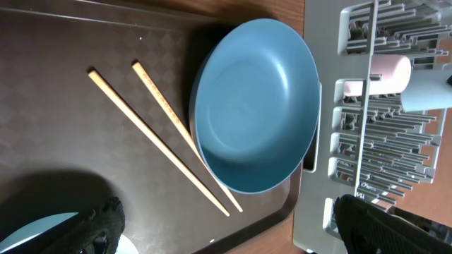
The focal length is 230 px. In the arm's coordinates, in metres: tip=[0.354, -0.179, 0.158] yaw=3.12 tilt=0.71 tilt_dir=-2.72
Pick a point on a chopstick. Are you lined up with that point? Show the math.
Chopstick: at (104, 87)
Spot straight below the gripper: (124, 137)
Gap right in the image ≈ -0.014 m
Gap up in the image ≈ 0.048 m
Image right, in the arm's axes = (cos(yaw), sin(yaw)) = (cos(3.12), sin(3.12)) = (-1.000, 0.022)
Image up, in the arm's axes = (-sin(yaw), cos(yaw)) = (-0.022, -1.000)
Move = gap right × image right + gap up × image up = -0.014 × (-1.000, 0.022) + 0.048 × (-0.022, -1.000) = (0.013, -0.048) m
Goal = tip + move = (0.354, -0.179) + (0.013, -0.048) = (0.367, -0.227) m
Distance to move = √(0.013² + (-0.048)²) = 0.050 m
Lined up (within 0.02 m)? 0.050 ≥ 0.02, so no
